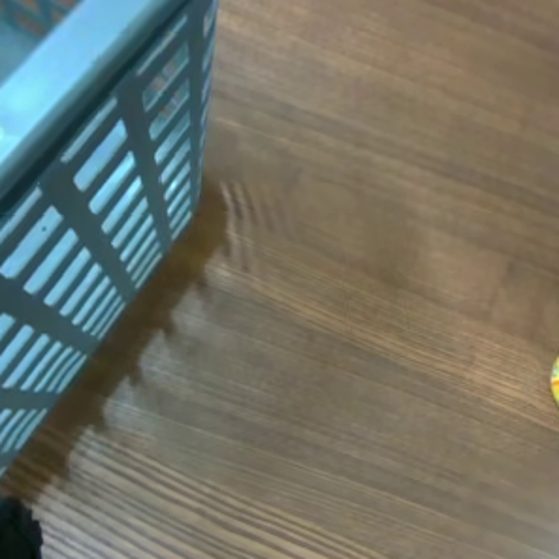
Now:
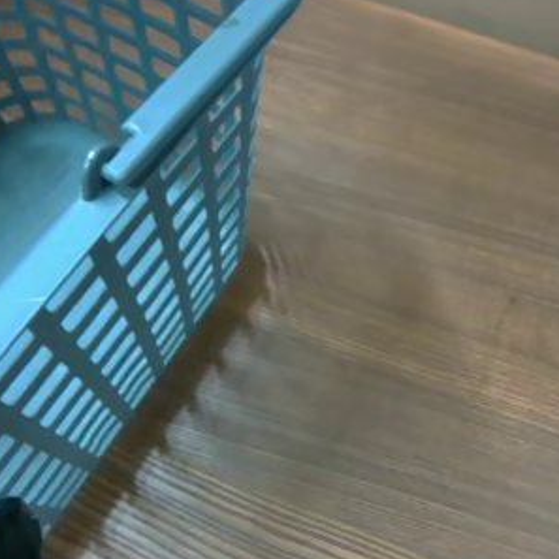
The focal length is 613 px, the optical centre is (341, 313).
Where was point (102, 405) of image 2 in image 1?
[13, 410]
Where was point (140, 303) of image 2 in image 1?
[50, 304]
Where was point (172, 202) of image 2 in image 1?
[85, 185]
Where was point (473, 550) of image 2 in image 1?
[440, 551]
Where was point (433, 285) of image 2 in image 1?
[422, 245]
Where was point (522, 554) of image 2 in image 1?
[492, 556]
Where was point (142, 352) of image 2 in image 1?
[62, 345]
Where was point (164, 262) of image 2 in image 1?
[83, 250]
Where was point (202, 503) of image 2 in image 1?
[143, 490]
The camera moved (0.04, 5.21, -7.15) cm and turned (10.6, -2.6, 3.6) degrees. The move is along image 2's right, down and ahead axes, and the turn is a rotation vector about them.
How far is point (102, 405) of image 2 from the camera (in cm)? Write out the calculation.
In image 1: (13, 410)
Lens distortion: small
Corrected for the turn = (13, 410) rotated by (-10.6, 2.6, -3.6) degrees = (43, 548)
Parallax in y = 548 - 405 = 143 px
Pixels from centre = 548 - 313 = 235 px
Depth = (focal length * move down - pixels from centre * move ahead) / parallax = (613 * 5.21 - 235 * (-7.15)) / 143 = (3193.73 - (-1680.25)) / 143 = 4873.98 / 143 = 34.1 cm
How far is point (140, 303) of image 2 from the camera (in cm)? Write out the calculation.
In image 1: (50, 304)
Lens distortion: small
Corrected for the turn = (50, 304) rotated by (-10.6, 2.6, -3.6) degrees = (82, 435)
Parallax in y = 435 - 303 = 132 px
Pixels from centre = 435 - 313 = 122 px
Depth = (focal length * move down - pixels from centre * move ahead) / parallax = (613 * 5.21 - 122 * (-7.15)) / 132 = (3193.73 - (-872.3)) / 132 = 4066.03 / 132 = 30.8 cm
